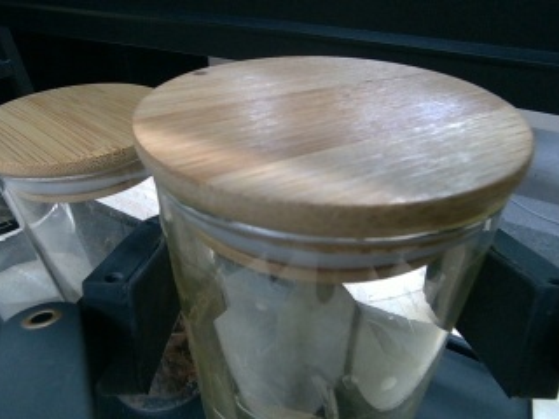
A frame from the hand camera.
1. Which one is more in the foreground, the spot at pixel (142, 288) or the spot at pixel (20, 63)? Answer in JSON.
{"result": "spot at pixel (142, 288)"}
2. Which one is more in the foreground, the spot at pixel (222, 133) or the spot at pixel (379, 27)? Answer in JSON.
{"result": "spot at pixel (222, 133)"}
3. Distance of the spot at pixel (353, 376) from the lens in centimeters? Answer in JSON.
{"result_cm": 6.0}
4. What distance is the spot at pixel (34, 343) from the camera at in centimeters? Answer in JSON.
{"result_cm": 5.3}
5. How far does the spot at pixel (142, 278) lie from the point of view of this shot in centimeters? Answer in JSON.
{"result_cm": 6.6}
